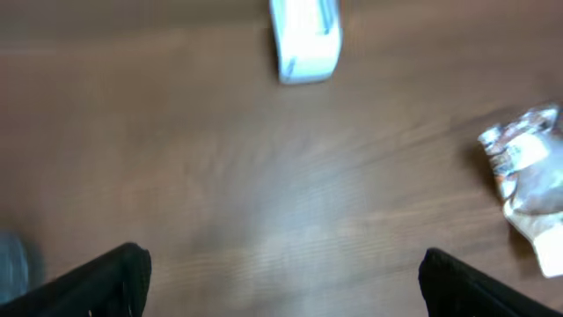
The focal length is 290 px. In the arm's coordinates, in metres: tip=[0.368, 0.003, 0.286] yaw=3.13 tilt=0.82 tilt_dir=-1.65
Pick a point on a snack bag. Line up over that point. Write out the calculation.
Snack bag: pixel (522, 144)
Where the gripper would land: (265, 265)
Gap right in the picture ≈ 0.346 m
Gap up in the picture ≈ 0.158 m
Picture right, in the arm's axes = (cos(yaw), sin(yaw)) = (cos(3.13), sin(3.13)) = (-1.000, 0.012)
Picture up, in the arm's axes = (-sin(yaw), cos(yaw)) = (-0.012, -1.000)
Move = gap right · picture right + gap up · picture up = 0.346 · (-1.000, 0.012) + 0.158 · (-0.012, -1.000) = (-0.348, -0.154) m
New position = tip + move = (0.368, 0.003) + (-0.348, -0.154) = (0.020, -0.151) m
Length of the move = √((-0.348)² + (-0.154)²) = 0.381 m
Lined up before moving (within 0.02 m)? 0.381 ≥ 0.02, so no
